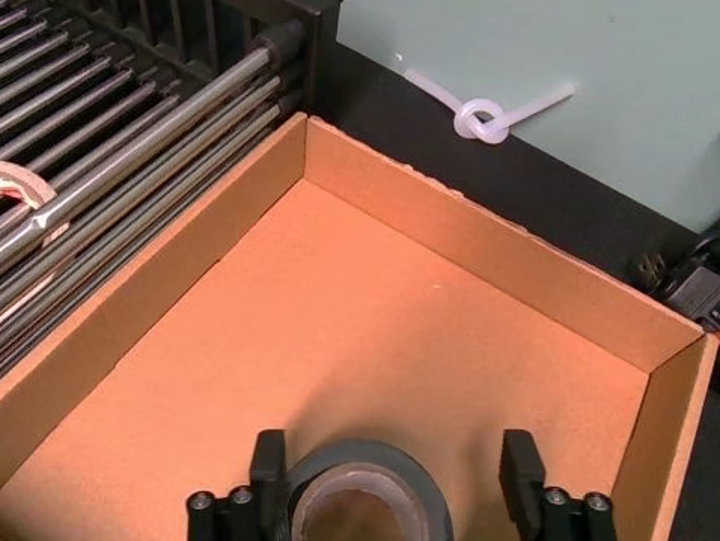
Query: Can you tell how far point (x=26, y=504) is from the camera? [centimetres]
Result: About 20.2 cm.
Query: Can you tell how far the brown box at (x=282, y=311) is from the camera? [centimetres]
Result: It's 25.5 cm away.
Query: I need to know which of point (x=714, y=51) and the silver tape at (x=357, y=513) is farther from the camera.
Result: Point (x=714, y=51), by depth.
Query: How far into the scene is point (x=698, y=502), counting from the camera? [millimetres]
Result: Around 226 mm.
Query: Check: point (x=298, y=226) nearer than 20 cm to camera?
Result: Nope
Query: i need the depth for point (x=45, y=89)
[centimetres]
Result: Around 31.3 cm.
